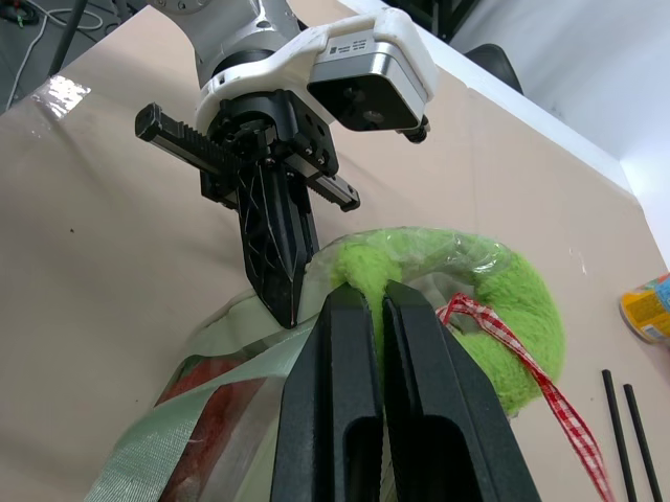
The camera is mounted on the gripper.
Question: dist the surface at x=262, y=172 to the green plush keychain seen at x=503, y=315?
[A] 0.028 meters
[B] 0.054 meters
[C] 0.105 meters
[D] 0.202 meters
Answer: C

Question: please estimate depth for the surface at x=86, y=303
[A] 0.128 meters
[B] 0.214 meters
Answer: B

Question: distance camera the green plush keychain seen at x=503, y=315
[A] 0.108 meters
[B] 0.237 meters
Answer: A

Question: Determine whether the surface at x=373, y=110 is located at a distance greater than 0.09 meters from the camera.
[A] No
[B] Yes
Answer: B

